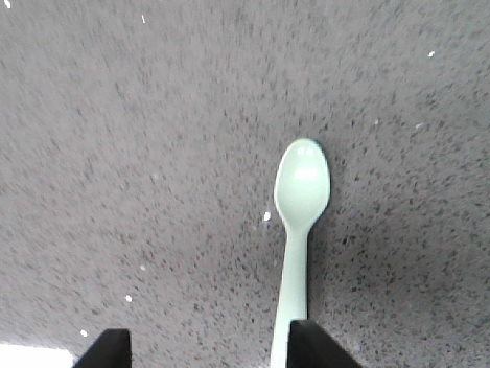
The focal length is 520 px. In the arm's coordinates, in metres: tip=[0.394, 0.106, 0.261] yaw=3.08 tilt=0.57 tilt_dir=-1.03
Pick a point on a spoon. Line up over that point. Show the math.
Spoon: pixel (302, 190)
Spot straight below the gripper: (311, 305)
Gap right in the image ≈ -0.004 m
Gap up in the image ≈ 0.068 m
Image right, in the arm's axes = (cos(yaw), sin(yaw)) = (cos(3.08), sin(3.08)) = (-0.998, 0.062)
Image up, in the arm's axes = (-sin(yaw), cos(yaw)) = (-0.062, -0.998)
Move = gap right * image right + gap up * image up = -0.004 * (-0.998, 0.062) + 0.068 * (-0.062, -0.998) = (0.000, -0.068) m
Goal = tip + move = (0.394, 0.106) + (0.000, -0.068) = (0.394, 0.038) m
Distance to move = sqrt(0.000^2 + (-0.068)^2) = 0.068 m
Lined up to begin with (within 0.02 m)? 0.068 >= 0.02, so no
